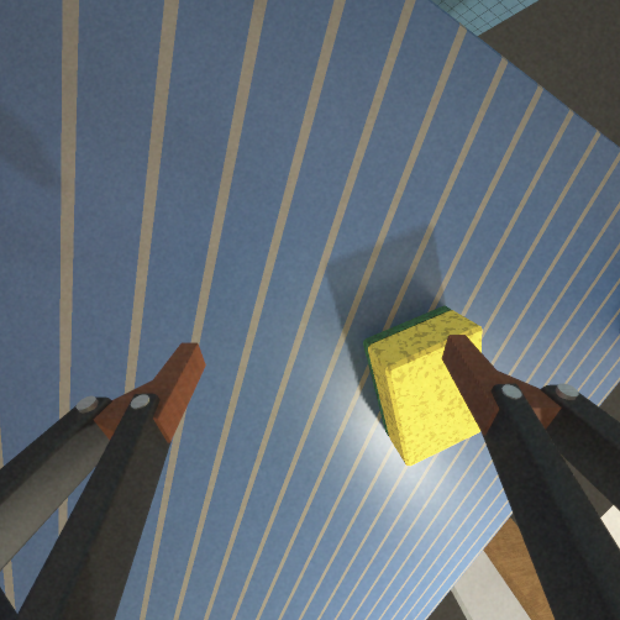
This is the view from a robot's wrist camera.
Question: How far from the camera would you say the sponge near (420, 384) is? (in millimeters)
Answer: ~154 millimeters

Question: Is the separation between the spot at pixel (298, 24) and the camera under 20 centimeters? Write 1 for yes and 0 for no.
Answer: 1

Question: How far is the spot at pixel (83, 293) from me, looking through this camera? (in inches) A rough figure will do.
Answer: ~5 inches

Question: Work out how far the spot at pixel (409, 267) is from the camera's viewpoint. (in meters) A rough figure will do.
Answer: ~0.16 meters

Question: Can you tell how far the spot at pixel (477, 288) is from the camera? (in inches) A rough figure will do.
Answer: ~7 inches

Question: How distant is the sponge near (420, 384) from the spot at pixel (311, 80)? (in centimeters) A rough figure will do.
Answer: ~15 centimeters

